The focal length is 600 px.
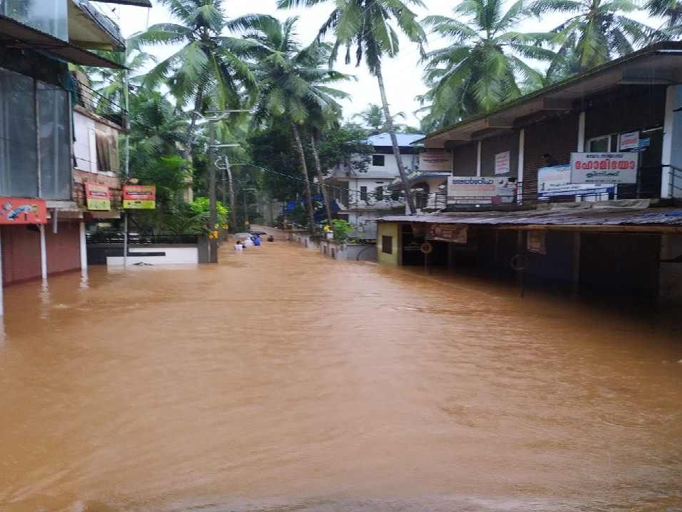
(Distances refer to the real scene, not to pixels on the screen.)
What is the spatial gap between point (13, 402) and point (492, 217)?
13228mm

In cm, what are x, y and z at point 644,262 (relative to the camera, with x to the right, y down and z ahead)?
(787, 16, 1565)

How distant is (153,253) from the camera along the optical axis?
24.9m

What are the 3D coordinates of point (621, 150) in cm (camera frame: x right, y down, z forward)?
(718, -270, 1541)

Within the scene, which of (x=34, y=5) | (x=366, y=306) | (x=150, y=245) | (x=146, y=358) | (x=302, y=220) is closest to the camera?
(x=146, y=358)

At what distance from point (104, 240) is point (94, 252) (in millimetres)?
921

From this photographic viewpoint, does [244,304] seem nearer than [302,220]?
Yes

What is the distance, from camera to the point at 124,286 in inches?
712

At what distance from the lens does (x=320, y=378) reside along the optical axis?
846cm

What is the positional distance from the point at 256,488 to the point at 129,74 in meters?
31.3

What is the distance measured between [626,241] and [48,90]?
49.3 ft

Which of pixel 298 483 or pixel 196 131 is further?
pixel 196 131

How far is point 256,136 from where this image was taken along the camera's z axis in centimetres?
4318

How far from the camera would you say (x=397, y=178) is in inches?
1468

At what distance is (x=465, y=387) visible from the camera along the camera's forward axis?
808cm

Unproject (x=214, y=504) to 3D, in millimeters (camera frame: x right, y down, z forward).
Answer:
(-1011, 1978, 4749)

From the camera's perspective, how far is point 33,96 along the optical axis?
13.1 m

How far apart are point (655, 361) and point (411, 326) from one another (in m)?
4.63

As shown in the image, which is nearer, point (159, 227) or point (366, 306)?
point (366, 306)

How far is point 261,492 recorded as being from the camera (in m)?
4.98

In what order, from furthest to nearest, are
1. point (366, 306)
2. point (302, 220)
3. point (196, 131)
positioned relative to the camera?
1. point (302, 220)
2. point (196, 131)
3. point (366, 306)

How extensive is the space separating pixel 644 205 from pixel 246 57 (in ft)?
79.9

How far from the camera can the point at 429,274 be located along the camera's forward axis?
901 inches
